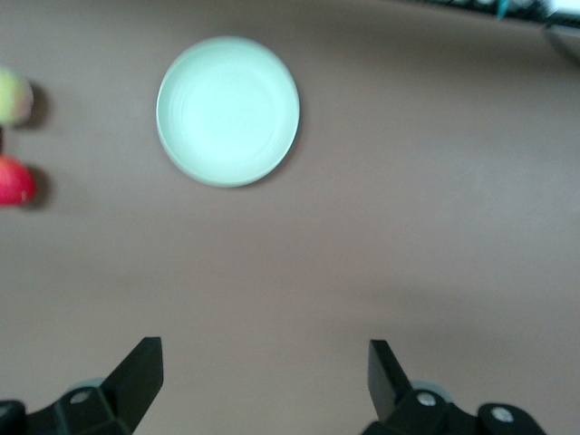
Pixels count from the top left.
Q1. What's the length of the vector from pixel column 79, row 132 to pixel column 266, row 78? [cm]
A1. 32.9 cm.

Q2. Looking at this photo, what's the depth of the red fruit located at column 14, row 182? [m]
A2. 0.537 m.

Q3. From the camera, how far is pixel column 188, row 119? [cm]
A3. 57.5 cm.

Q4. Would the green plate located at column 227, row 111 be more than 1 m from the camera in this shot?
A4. No.

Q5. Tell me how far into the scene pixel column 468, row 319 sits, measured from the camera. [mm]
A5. 599 mm.

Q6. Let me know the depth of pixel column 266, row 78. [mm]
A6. 564 mm.

